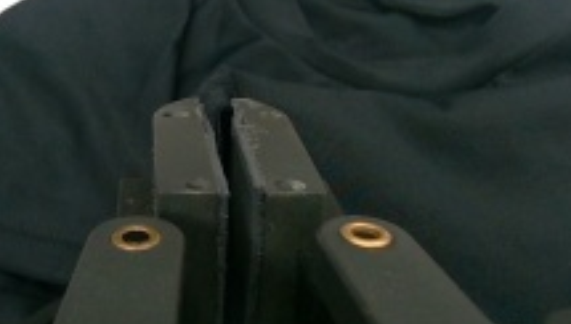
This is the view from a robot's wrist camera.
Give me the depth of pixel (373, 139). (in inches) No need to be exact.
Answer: Its depth is about 8 in.
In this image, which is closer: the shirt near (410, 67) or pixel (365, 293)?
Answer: pixel (365, 293)
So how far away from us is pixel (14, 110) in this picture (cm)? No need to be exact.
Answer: The depth is 18 cm.
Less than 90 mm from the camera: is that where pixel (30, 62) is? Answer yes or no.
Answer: no
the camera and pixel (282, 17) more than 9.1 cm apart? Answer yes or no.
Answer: yes
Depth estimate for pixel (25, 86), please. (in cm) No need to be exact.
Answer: The depth is 19 cm.
